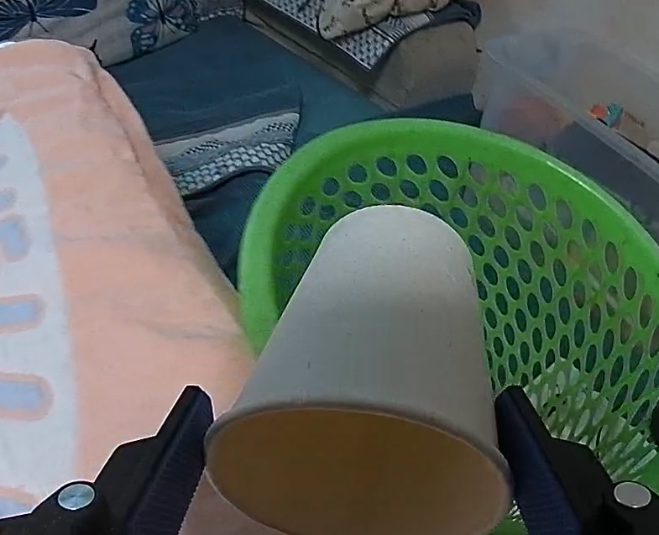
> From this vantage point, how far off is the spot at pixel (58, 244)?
Looks like 0.241 m.
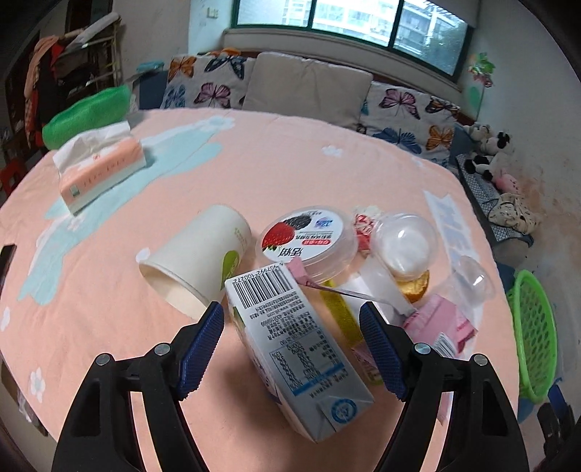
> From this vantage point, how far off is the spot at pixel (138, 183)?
Looks like 0.275 m.
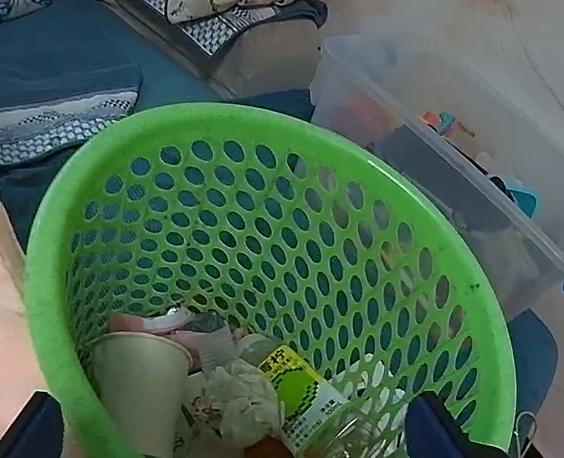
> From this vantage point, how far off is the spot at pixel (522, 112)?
Looks like 0.753 m.
